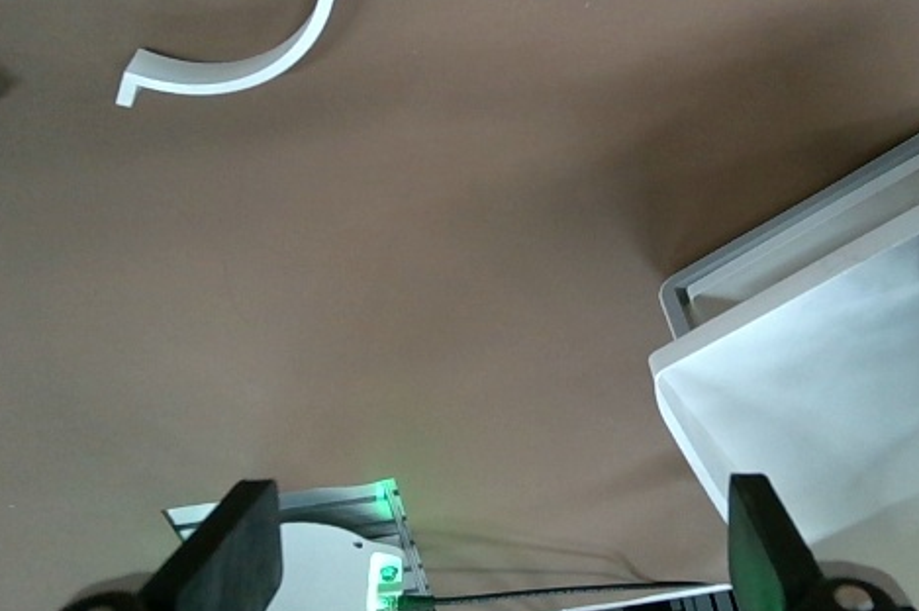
Q1. Which way is the drawer at pixel (845, 414), left or right of the gripper jaws?
A1. right

Q2. How far ahead of the fingertips is the drawer at pixel (845, 414), measured along the gripper's pointing direction in centimeters?
A2. 17.8

